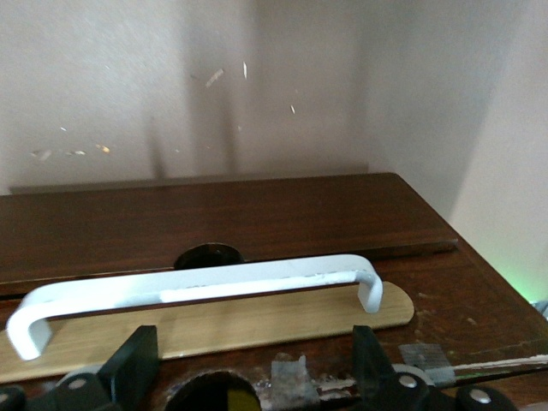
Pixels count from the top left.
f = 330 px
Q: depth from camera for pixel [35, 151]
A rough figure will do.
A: ~25 centimeters
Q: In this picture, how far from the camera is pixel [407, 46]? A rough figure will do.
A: ~25 centimeters
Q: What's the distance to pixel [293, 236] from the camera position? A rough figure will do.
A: ~22 centimeters
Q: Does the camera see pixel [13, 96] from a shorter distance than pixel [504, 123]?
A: yes
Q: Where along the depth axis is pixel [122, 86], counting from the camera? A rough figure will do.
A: ~24 centimeters
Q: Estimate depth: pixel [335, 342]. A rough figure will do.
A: ~16 centimeters
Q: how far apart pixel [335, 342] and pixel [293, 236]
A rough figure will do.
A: ~8 centimeters
